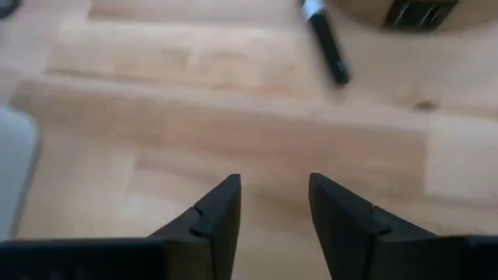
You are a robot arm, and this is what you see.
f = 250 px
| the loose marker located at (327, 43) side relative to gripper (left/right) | right |
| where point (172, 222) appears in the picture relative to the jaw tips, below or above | below |
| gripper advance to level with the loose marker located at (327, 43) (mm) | 69 |
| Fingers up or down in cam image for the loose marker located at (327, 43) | up |
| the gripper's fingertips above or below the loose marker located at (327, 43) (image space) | below |
